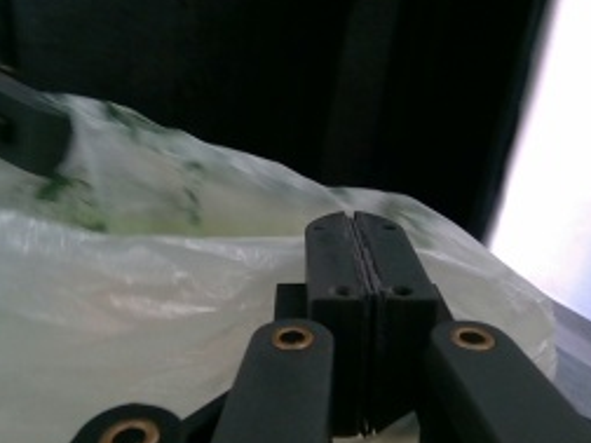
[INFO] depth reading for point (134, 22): 1.16 m
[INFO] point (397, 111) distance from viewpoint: 1.58 m
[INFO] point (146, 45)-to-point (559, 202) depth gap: 0.52 m
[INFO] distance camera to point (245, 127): 1.43 m
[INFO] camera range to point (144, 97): 1.25 m
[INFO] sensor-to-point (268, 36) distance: 1.33 m
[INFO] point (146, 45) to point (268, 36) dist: 0.32 m
